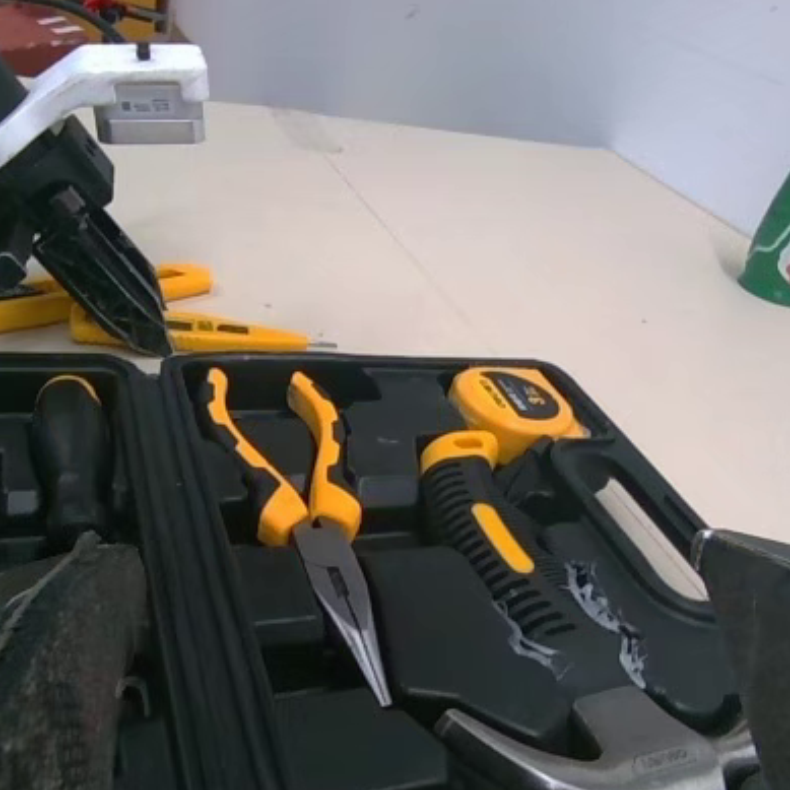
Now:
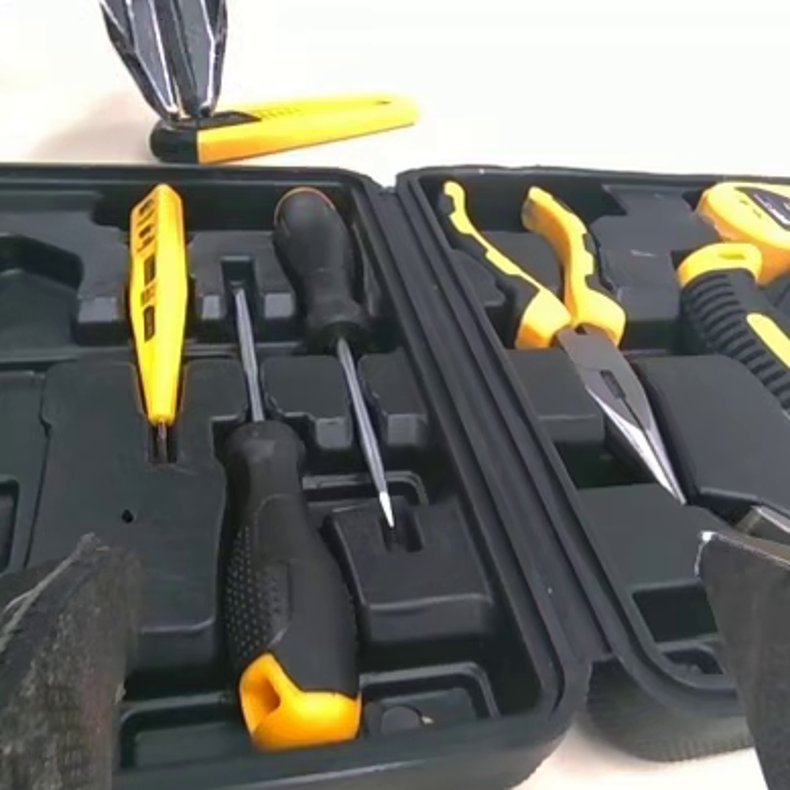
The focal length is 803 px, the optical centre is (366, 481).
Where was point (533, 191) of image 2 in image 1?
[295, 376]
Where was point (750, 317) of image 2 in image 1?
[475, 507]
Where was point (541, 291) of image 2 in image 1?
[282, 484]
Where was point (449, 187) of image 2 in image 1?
[213, 374]
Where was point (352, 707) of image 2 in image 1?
out of view
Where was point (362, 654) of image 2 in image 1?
out of view
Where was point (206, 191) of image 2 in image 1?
out of view
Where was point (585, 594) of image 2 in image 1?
out of view
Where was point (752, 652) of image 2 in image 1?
on the gripper
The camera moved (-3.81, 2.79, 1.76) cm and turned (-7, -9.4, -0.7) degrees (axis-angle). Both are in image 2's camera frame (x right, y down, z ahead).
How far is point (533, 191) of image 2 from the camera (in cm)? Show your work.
In image 1: (295, 376)
Lens distortion: small
With the camera's turn undone = (295, 376) rotated by (7, 9.4, 0.7) degrees = (429, 274)
Parallax in x = 429 - 533 = -104 px
Pixels from centre = 429 - 366 = 63 px
Depth = (focal length × move right - pixels from centre × move ahead) / parallax = (803 × (-3.81) - 63 × 1.76) / (-104) = (-3059.43 - 110.88) / (-104) = -3170.31 / (-104) = 30.5 cm
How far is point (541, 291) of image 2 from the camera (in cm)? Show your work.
In image 1: (282, 484)
Lens distortion: small
With the camera's turn undone = (282, 484) rotated by (7, 9.4, 0.7) degrees = (415, 385)
Parallax in x = 415 - 541 = -126 px
Pixels from centre = 415 - 366 = 49 px
Depth = (focal length × move right - pixels from centre × move ahead) / parallax = (803 × (-3.81) - 49 × 1.76) / (-126) = (-3059.43 - 86.24) / (-126) = -3145.67 / (-126) = 25.0 cm
